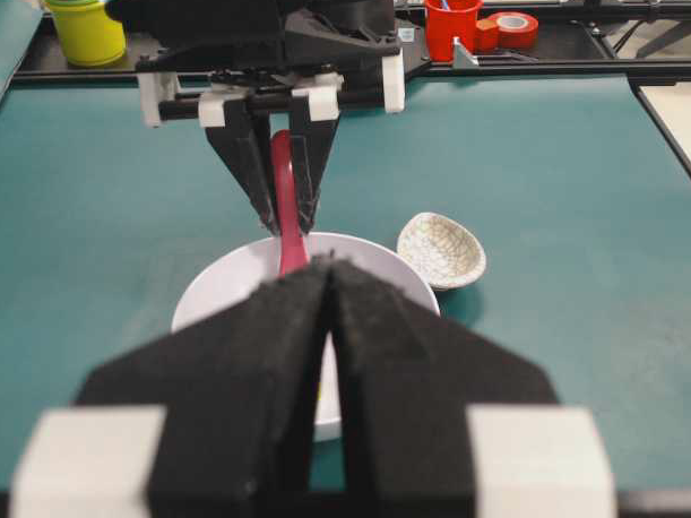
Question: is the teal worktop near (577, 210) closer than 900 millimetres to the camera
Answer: yes

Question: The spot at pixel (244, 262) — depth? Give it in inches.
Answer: I'd estimate 20.2 inches.

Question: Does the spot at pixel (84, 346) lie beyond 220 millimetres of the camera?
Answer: yes

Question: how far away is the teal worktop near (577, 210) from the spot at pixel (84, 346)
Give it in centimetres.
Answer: Close to 41.5 centimetres.

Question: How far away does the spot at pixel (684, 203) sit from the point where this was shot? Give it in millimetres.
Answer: It's roughly 631 millimetres from the lens.

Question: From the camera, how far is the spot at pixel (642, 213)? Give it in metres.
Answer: It's 0.621 metres away.

